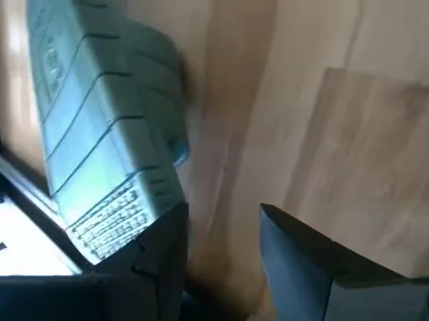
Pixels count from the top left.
Work out how far left or right the green slide at pixel <103, 129> is from the claw.
5.6 cm left

How much does the wrist need to advance for the fingertips to be even with the green slide at pixel <103, 129>?
3.9 cm

The green slide at pixel <103, 129>: how far above or below the gripper axis, as the wrist camera sees it?
2.5 cm up

